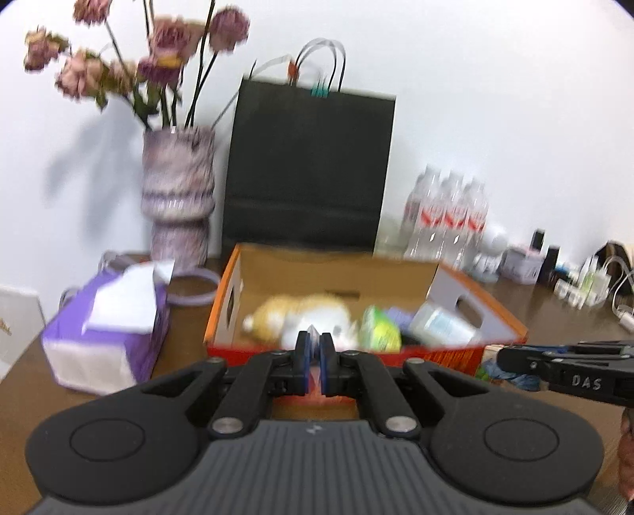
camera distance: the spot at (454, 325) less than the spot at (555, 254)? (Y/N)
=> Y
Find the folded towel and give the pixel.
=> This photo doesn't show any folded towel.
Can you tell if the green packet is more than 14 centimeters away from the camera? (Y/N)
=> Y
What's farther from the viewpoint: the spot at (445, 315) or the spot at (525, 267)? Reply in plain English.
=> Of the spot at (445, 315) and the spot at (525, 267), the one with the larger depth is the spot at (525, 267).
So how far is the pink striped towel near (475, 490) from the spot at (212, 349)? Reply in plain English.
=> There isn't a pink striped towel in this view.
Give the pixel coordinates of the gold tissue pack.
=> I can't see the gold tissue pack here.
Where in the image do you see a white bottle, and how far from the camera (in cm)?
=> (440, 327), 29.3 centimeters
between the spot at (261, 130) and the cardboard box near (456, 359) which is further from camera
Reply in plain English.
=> Given the spot at (261, 130) and the cardboard box near (456, 359), the farther one from the lens is the spot at (261, 130).
